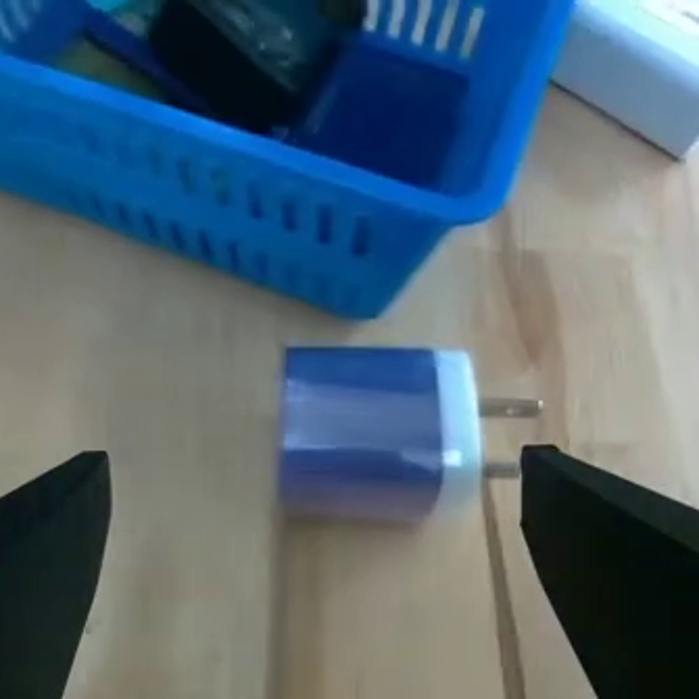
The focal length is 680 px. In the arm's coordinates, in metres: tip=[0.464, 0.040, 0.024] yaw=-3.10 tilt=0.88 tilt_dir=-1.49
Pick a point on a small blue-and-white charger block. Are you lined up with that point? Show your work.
Small blue-and-white charger block: pixel (378, 435)
Where the gripper would land if it went straight down: (329, 506)
Offset right in the image ≈ 0.008 m
Offset up in the image ≈ 0.010 m
Image right, in the arm's axes = (cos(yaw), sin(yaw)) = (cos(-3.10), sin(-3.10)) = (-0.999, -0.042)
Image up, in the arm's axes = (-sin(yaw), cos(yaw)) = (0.042, -0.999)
Move = offset right · image right + offset up · image up = 0.008 · (-0.999, -0.042) + 0.010 · (0.042, -0.999) = (-0.008, -0.010) m
Target = tip + move = (0.464, 0.040) + (-0.008, -0.010) = (0.456, 0.030) m
Length of the move = √((-0.008)² + (-0.010)²) = 0.013 m
Lined up (within 0.02 m)? 0.013 < 0.02, so yes
